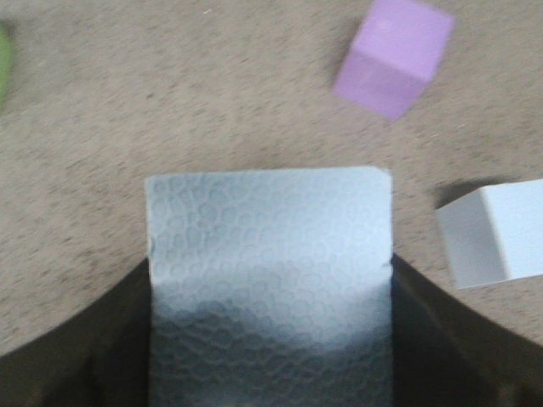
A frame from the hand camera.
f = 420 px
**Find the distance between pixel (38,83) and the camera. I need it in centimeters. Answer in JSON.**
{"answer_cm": 31.7}

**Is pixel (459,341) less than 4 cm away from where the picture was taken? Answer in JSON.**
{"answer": false}

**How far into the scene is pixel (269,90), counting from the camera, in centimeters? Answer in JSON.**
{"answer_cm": 33.7}

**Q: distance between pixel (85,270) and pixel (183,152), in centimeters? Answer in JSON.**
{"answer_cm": 10.6}

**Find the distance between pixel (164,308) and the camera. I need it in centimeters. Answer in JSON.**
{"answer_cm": 9.7}

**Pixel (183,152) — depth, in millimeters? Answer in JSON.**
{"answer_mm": 314}

